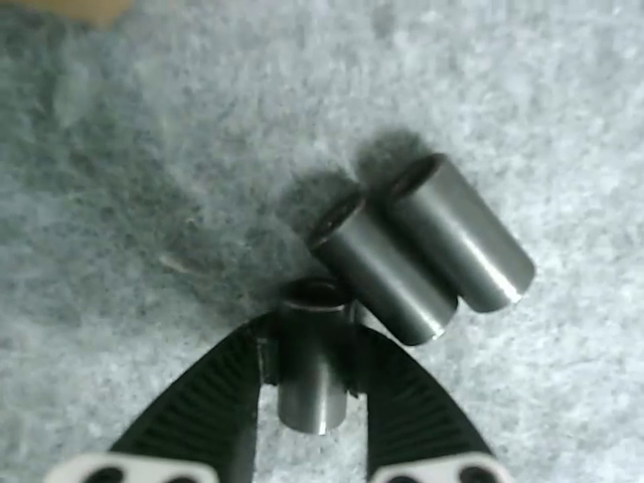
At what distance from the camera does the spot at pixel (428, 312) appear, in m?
The camera is 0.10 m from the spot at pixel (428, 312).
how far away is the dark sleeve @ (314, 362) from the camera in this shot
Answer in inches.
4 in or so.
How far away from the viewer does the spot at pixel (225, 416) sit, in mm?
It's roughly 88 mm from the lens.
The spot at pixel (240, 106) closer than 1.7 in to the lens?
no
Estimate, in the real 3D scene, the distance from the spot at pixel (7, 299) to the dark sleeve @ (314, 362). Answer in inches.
Somewhere around 3 in.
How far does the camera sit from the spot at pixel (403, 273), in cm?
Its depth is about 10 cm.
